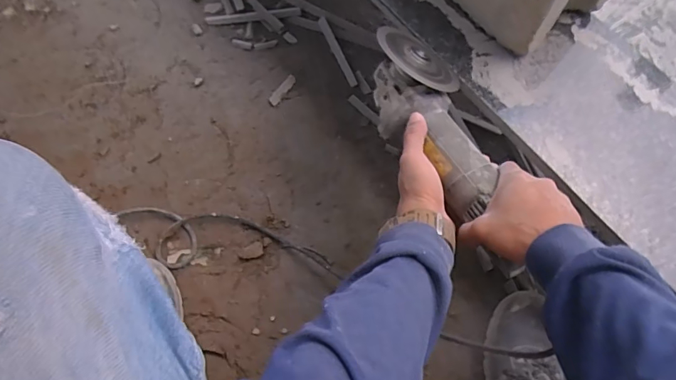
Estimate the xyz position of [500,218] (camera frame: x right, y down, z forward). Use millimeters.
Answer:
(140, 25, 386)

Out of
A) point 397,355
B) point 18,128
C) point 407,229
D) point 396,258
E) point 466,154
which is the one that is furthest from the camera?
point 18,128

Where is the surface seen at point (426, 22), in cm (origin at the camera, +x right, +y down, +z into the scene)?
(10.6, -20.0, 53.3)

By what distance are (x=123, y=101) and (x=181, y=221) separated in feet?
0.842

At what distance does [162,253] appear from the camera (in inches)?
26.83

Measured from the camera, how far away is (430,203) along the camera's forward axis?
1.341 ft

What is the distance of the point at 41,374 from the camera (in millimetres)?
170

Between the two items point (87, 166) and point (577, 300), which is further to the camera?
point (87, 166)

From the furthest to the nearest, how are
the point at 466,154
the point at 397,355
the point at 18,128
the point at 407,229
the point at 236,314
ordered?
the point at 18,128 > the point at 236,314 > the point at 466,154 > the point at 407,229 > the point at 397,355

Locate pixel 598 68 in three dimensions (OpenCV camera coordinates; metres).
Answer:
(0.298, -0.139, 0.509)

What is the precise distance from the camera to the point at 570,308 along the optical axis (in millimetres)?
315

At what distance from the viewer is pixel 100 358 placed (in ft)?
0.636

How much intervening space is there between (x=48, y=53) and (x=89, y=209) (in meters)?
0.743

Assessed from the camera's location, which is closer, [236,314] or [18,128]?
[236,314]

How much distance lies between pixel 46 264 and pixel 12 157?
4.9cm

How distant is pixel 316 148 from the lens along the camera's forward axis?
75.6 cm

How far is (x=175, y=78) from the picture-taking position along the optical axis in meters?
0.799

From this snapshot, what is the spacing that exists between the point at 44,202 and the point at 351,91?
652 millimetres

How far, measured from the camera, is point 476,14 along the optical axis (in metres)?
0.527

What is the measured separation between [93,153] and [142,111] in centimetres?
10.6

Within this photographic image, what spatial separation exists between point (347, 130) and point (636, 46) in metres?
0.422

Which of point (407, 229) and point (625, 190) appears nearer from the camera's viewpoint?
point (407, 229)

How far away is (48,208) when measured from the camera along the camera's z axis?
0.189m
